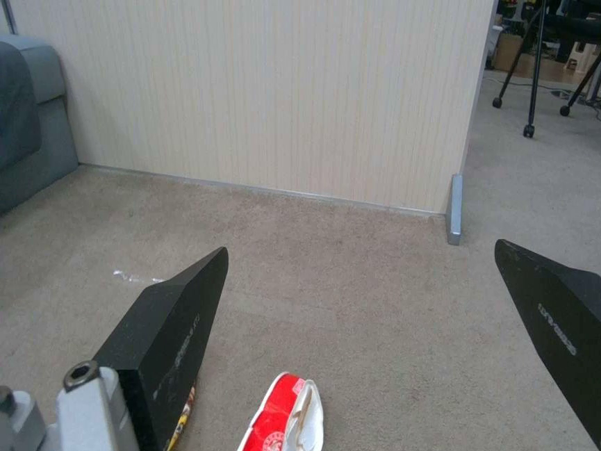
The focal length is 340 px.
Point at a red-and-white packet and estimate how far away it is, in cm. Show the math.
Position in the image: (281, 443)
Edges: (251, 420), (321, 448)
Apparent size = sqrt((321 - 251)^2 + (448 - 420)^2) = 75 px
Actual size: about 11.2 cm
Depth = focal length * actual size / apparent size = 340 * 11.2 / 75 = 50.8 cm
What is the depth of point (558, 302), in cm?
9.6
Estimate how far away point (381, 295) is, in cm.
79.4
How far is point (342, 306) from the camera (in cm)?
75.6
